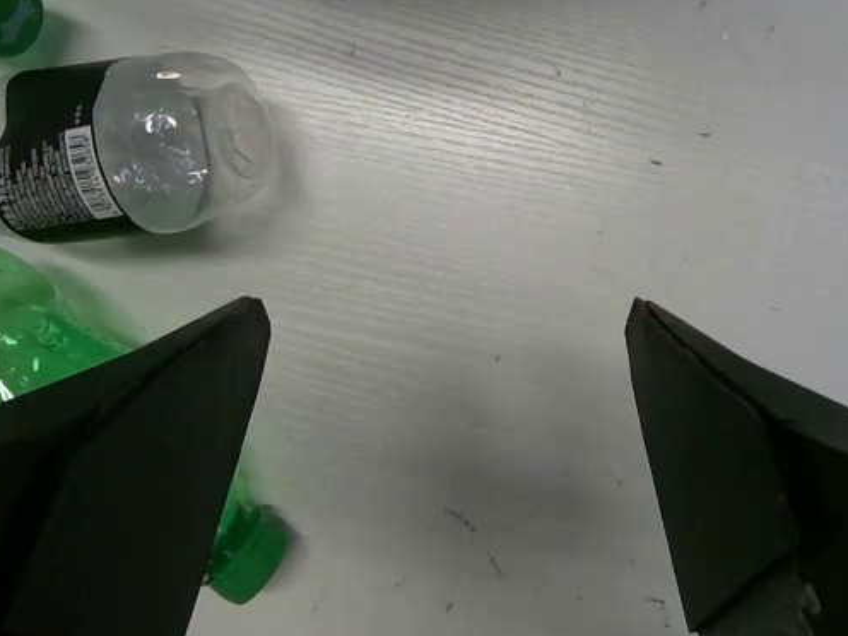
Question: How far ahead of your fingertips is the green bottle located at (4, 337), counting only the way the gripper faces?
Answer: 3.1 cm.

Question: How far ahead of your fingertips is the black-labelled bottle located at (156, 144), counting only the way the gripper faces?
Answer: 7.3 cm.

Question: Compute the lateral displacement of the green bottle located at (4, 337) from the center of the fingertips.
Answer: Left 14.9 cm.

Question: How far apart sideways are the gripper tips and the black-labelled bottle located at (156, 144), and in what direction?
Answer: Left 9.3 cm.

